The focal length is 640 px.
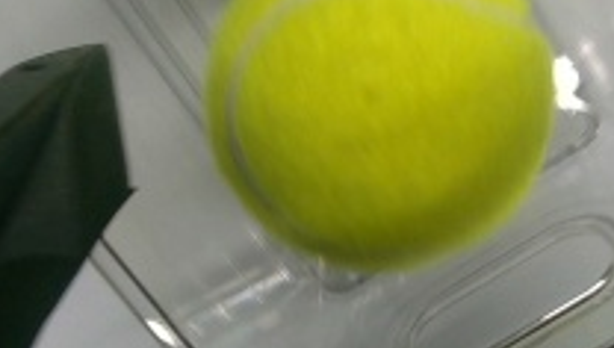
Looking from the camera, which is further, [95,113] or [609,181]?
[609,181]

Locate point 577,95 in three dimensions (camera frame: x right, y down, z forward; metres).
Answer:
(0.073, -0.021, 0.166)

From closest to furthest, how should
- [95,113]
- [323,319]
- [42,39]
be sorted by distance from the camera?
[95,113]
[42,39]
[323,319]

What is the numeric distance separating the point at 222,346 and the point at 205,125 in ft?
0.217

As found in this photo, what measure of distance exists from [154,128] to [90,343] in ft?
0.223

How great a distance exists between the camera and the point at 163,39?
0.165 m

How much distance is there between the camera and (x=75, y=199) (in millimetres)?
84

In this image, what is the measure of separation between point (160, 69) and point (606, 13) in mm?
118

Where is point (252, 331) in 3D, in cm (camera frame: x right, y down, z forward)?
(-1.5, 4.5, 19.1)

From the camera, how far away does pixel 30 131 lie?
0.075m

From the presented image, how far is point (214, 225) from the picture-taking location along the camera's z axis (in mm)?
181

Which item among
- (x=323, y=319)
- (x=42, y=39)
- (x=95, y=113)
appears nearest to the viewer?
(x=95, y=113)

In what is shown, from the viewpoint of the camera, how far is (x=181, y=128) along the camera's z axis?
6.78 inches

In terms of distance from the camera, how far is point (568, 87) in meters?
0.165

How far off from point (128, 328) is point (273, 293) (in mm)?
43

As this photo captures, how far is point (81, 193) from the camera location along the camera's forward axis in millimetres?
86

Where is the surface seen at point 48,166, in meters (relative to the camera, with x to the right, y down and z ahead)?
(-0.030, -0.001, 0.078)

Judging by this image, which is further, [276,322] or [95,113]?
[276,322]

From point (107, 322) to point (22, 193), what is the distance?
0.128 metres

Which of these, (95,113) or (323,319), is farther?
(323,319)

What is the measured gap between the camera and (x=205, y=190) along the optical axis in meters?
0.178

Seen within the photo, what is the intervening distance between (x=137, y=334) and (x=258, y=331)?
0.113 feet

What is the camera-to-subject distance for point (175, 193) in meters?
0.178
